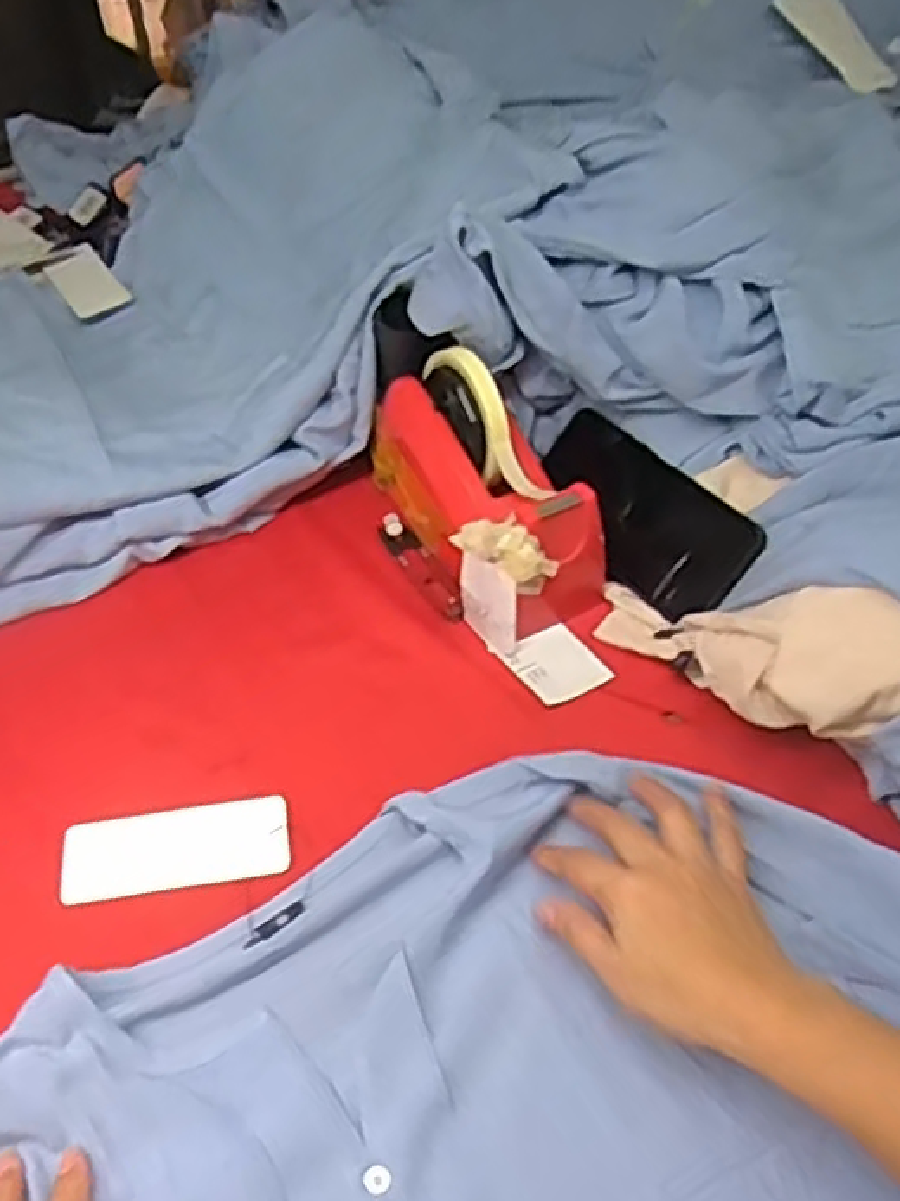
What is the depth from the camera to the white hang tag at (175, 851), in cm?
55.2
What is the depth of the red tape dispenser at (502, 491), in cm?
65.8
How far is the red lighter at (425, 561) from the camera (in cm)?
68.3
